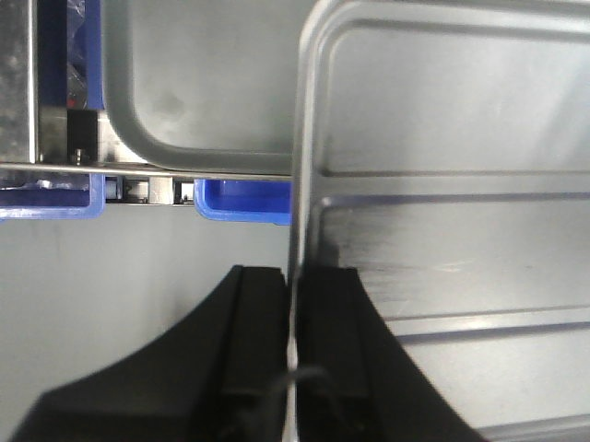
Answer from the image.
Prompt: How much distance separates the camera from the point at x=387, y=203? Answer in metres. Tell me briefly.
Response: Maybe 0.138m.

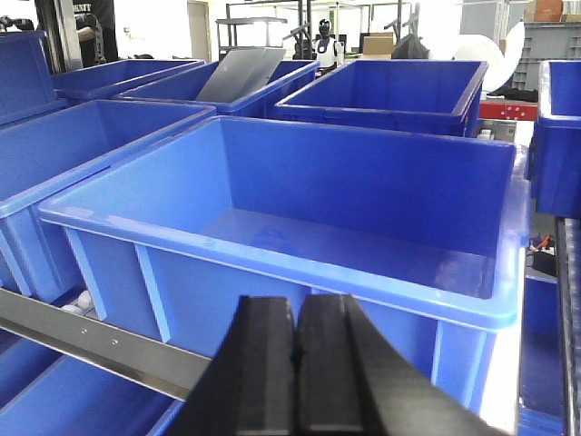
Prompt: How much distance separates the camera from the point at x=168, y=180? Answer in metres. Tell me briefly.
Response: Maybe 0.654m.

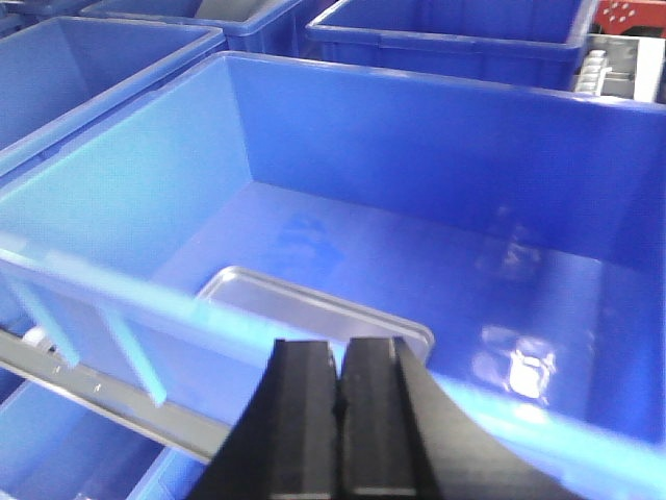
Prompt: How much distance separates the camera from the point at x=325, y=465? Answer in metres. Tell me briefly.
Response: Maybe 0.074m.

